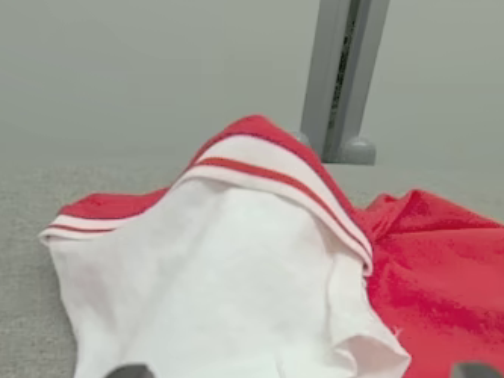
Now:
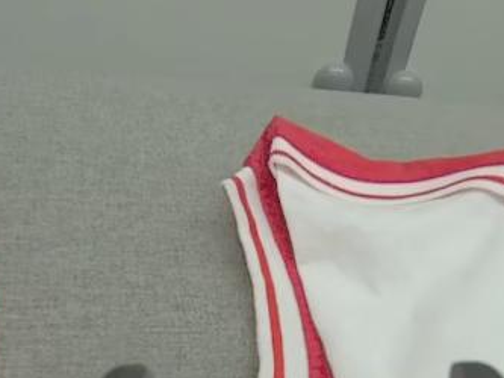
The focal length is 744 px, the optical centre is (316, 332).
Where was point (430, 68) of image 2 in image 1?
[385, 136]
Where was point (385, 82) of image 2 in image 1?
[340, 147]
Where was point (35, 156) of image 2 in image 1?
out of view
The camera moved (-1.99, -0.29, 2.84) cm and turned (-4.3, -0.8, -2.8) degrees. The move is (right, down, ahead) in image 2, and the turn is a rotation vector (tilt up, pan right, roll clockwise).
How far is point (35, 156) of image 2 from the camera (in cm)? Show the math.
Same point in image 1: out of view, so can't triangulate
Estimated depth ≈ 28.7 cm
